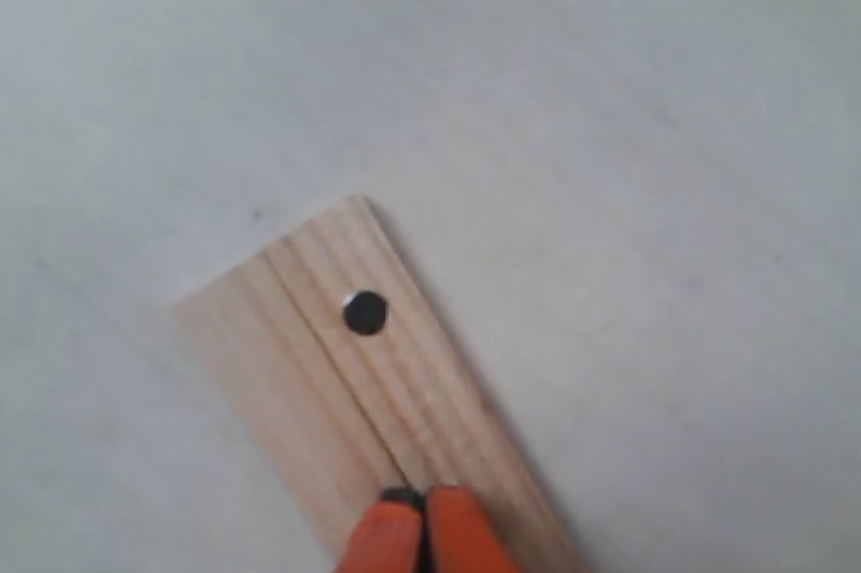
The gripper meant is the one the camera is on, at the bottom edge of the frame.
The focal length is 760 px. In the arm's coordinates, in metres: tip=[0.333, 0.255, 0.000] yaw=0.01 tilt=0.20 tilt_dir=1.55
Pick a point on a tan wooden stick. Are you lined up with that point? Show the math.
Tan wooden stick: at (387, 404)
Where the gripper would land: (424, 512)
Gap right in the image ≈ -0.007 m
Gap up in the image ≈ 0.020 m
Image right, in the arm's axes = (cos(yaw), sin(yaw)) = (cos(0.01), sin(0.01)) = (1.000, 0.010)
Image up, in the arm's axes = (-sin(yaw), cos(yaw)) = (-0.010, 1.000)
Move = gap right × image right + gap up × image up = -0.007 × (1.000, 0.010) + 0.020 × (-0.010, 1.000) = (-0.007, 0.020) m
Target = tip + move = (0.333, 0.255) + (-0.007, 0.020) = (0.326, 0.275) m
Distance to move = √((-0.007)² + 0.020²) = 0.021 m
Lined up (within 0.02 m)? 0.021 ≥ 0.02, so no
